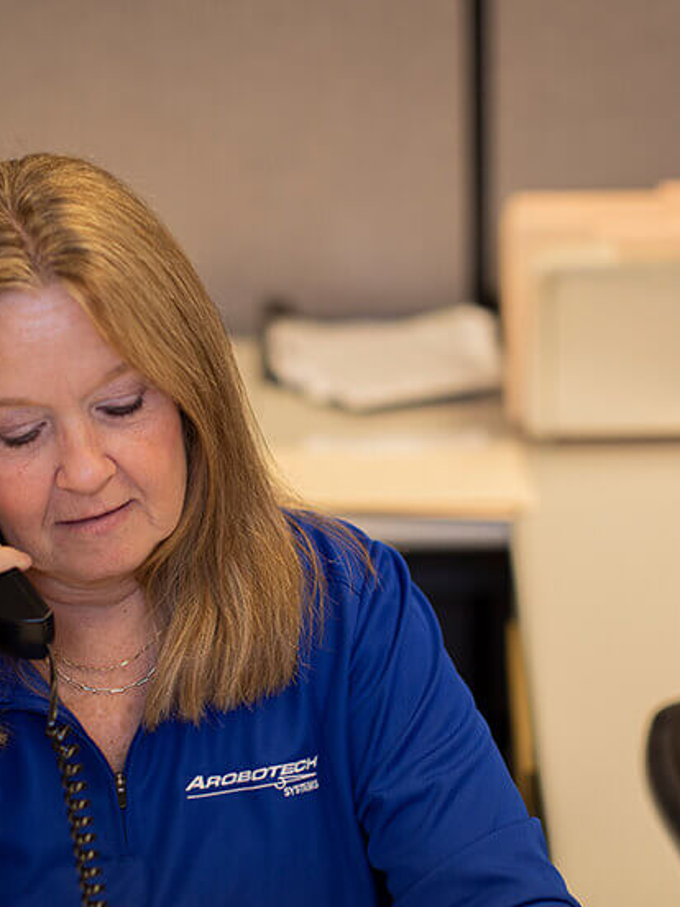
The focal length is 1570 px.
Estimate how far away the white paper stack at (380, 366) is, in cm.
225.8
